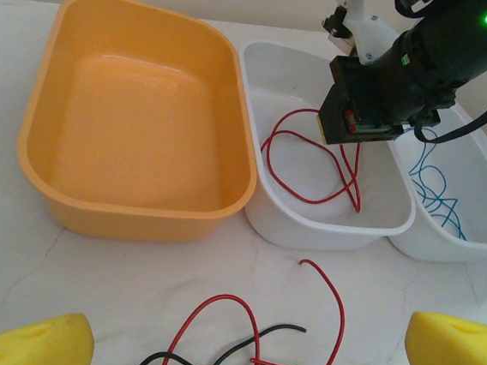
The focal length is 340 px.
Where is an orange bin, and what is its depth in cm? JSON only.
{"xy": [136, 152], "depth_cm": 31.2}
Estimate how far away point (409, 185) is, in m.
0.328
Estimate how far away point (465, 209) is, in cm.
43.1
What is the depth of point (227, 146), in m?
0.320
